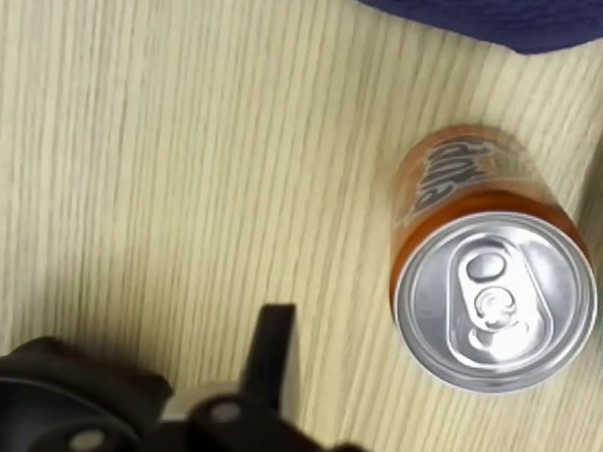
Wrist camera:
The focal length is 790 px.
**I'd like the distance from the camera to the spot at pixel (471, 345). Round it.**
21cm.

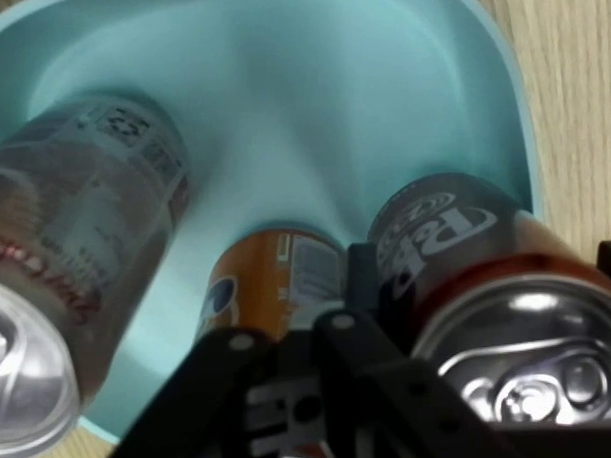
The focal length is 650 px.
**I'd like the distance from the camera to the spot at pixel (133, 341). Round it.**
28cm.

